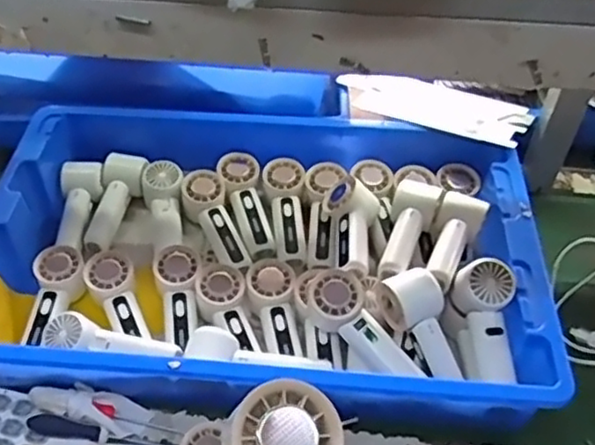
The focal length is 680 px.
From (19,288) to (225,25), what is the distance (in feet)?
1.844

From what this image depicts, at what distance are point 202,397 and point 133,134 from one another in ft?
1.483

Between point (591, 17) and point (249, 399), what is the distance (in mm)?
270

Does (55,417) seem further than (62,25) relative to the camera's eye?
Yes

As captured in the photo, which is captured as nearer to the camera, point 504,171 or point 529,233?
point 529,233

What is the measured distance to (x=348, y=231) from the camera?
0.821 m

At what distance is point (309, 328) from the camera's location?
2.554ft

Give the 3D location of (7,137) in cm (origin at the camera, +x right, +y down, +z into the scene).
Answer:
(-45.8, -13.4, 104.5)

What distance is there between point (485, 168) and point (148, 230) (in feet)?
1.521

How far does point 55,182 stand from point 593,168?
79.2cm

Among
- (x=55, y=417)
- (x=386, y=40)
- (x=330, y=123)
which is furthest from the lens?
(x=330, y=123)

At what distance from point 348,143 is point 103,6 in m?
0.599

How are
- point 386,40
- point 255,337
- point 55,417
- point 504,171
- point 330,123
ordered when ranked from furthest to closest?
point 330,123 > point 504,171 > point 255,337 > point 55,417 > point 386,40

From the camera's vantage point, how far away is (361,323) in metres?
0.726

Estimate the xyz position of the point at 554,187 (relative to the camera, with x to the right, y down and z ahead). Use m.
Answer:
(0.379, -0.051, 1.020)

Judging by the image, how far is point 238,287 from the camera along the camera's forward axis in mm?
799

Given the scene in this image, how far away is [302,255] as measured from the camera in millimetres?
886

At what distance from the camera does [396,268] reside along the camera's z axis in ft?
2.548

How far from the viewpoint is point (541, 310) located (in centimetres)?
72.0

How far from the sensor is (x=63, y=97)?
3.358 ft

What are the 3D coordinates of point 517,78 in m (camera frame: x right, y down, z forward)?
(0.128, -0.084, 0.402)

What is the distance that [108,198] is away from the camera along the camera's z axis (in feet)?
3.004

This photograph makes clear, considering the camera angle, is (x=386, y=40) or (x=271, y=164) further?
(x=271, y=164)
